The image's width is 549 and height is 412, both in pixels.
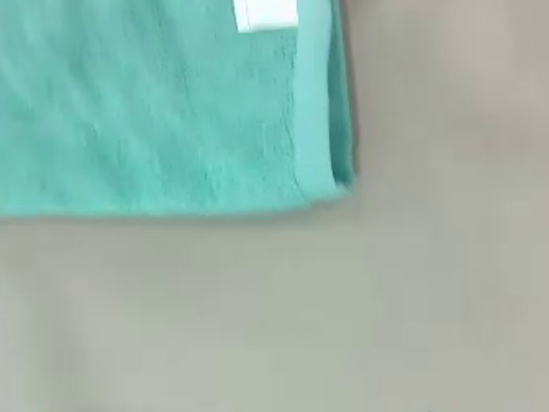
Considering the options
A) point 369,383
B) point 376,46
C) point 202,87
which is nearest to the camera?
point 376,46

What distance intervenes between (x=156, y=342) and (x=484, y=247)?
212 mm

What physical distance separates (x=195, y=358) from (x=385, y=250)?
142 mm

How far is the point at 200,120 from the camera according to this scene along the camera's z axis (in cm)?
32.1

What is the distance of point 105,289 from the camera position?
37.2 centimetres

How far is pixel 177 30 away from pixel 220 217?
0.107 meters

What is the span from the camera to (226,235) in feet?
1.112

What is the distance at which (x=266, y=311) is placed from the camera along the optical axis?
346mm

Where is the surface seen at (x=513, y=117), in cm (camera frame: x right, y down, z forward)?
(11.9, -4.6, 28.0)

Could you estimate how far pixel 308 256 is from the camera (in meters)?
0.329

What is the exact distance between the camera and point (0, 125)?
354 millimetres

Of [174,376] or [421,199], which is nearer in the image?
[421,199]

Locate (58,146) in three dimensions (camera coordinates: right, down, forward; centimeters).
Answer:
(-13.2, -3.8, 34.8)

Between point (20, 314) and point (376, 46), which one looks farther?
point (20, 314)

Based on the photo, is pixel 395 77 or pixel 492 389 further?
pixel 492 389

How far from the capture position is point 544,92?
0.272 m

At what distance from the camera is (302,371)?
0.351 meters

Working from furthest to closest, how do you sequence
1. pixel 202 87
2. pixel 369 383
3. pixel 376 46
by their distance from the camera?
pixel 369 383 → pixel 202 87 → pixel 376 46

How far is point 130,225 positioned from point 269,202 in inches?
3.59

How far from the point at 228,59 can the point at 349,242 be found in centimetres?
11.7

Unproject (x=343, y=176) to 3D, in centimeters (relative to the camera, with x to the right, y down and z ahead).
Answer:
(3.6, -1.6, 30.6)

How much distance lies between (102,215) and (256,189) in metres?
0.103

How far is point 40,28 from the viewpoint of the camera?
0.329m
